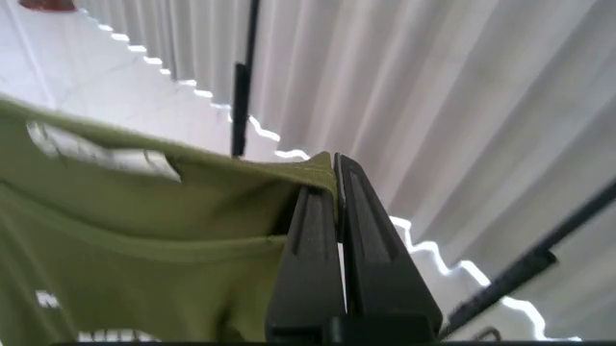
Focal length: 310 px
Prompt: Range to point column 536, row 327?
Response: 124.1 cm

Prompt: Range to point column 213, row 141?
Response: 166.7 cm

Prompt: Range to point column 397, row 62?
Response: 115.1 cm

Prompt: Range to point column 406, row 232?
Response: 145.8 cm

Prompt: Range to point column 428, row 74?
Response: 110.3 cm

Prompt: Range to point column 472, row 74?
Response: 101.6 cm

